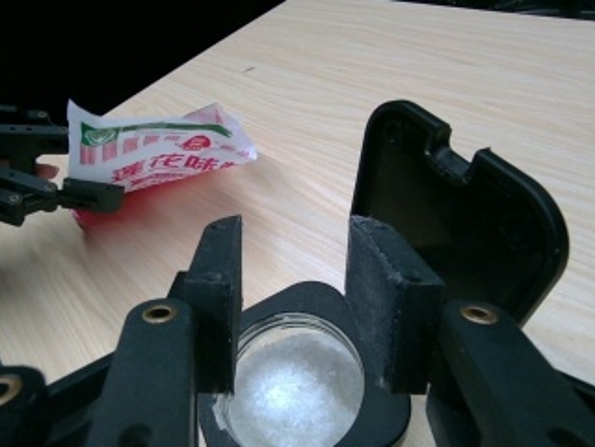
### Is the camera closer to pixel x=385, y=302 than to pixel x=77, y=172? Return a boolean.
True

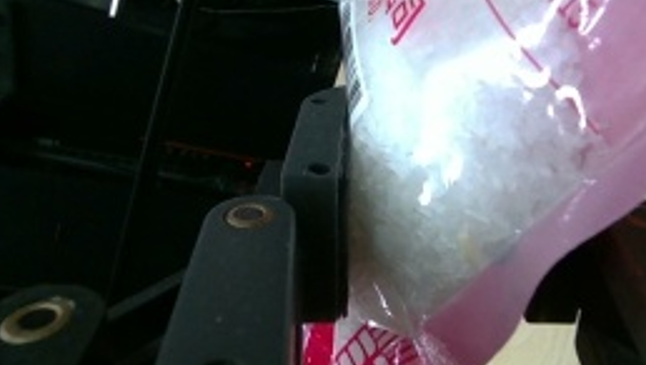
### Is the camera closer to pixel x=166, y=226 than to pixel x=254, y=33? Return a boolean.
True

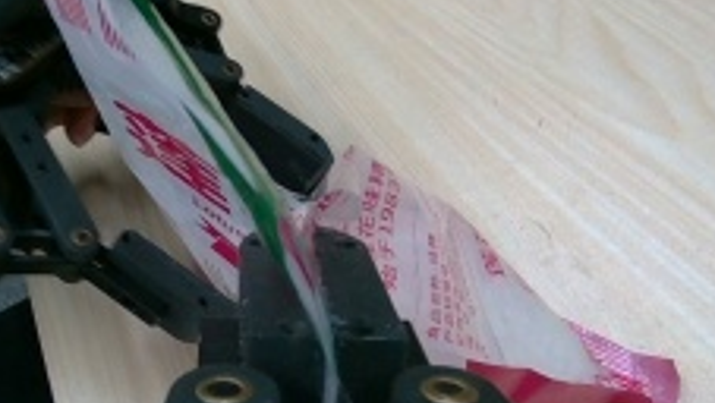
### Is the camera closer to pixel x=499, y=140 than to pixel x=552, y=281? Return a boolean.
False

